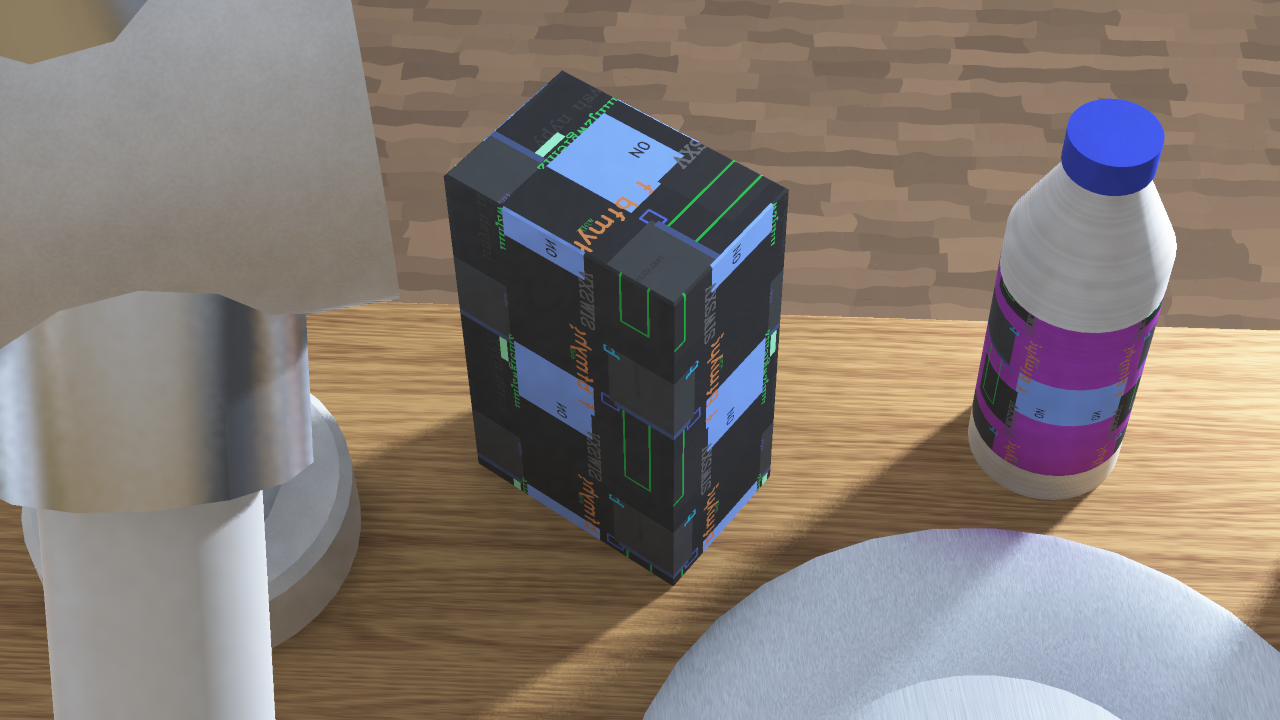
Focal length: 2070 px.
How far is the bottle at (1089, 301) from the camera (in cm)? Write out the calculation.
Actual size ≈ 5.4 cm
Opposite edges: (996, 276), (1156, 320)
Apparent size = sqrt((1156 - 996)^2 + (320 - 276)^2) = 166 px
Distance = focal length * actual size / apparent size = 2070 * 5.4 / 166 = 67.3 cm
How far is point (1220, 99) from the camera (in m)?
2.06
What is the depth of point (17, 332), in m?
0.39
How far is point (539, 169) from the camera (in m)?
0.64
